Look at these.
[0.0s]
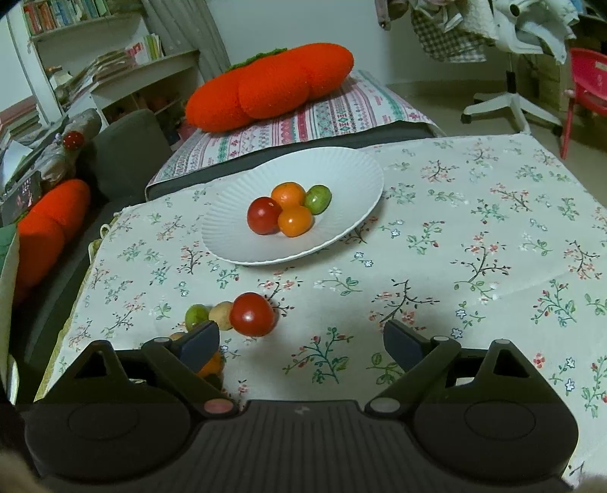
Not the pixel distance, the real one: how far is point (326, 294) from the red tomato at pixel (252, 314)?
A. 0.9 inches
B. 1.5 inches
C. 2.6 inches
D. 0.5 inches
C.

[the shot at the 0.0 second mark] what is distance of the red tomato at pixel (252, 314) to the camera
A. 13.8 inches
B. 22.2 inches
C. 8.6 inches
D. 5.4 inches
C.

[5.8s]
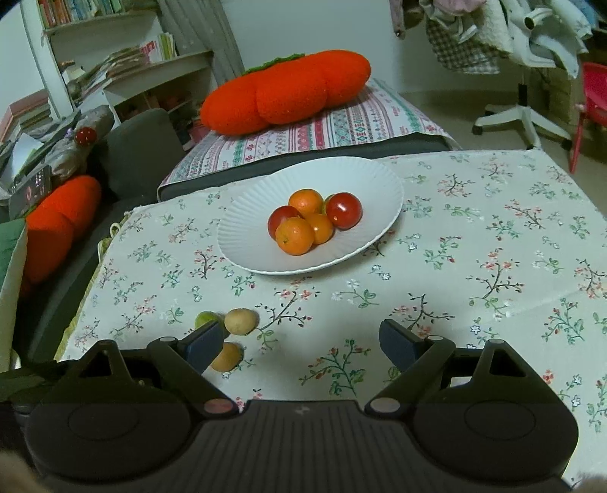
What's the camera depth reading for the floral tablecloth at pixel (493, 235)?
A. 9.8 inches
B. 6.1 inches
A.

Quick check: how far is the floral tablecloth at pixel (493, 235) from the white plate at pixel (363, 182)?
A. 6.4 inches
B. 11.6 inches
A.

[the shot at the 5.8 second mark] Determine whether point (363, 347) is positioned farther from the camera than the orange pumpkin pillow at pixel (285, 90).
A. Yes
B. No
B.

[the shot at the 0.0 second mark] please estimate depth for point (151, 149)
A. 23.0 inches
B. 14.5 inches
A.

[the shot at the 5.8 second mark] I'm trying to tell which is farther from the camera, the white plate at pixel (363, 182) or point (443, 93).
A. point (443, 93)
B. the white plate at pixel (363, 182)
A.

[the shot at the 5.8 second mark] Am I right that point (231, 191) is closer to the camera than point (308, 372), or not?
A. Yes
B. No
B.

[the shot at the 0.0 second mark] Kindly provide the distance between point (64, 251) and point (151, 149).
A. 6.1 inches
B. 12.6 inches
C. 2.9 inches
B.

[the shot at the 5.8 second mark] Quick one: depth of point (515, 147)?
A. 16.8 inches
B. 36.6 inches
B.

